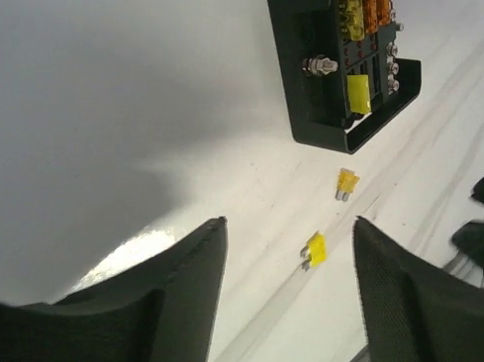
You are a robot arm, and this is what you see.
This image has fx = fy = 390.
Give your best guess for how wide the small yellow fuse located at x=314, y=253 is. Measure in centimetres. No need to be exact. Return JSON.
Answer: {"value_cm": 2}
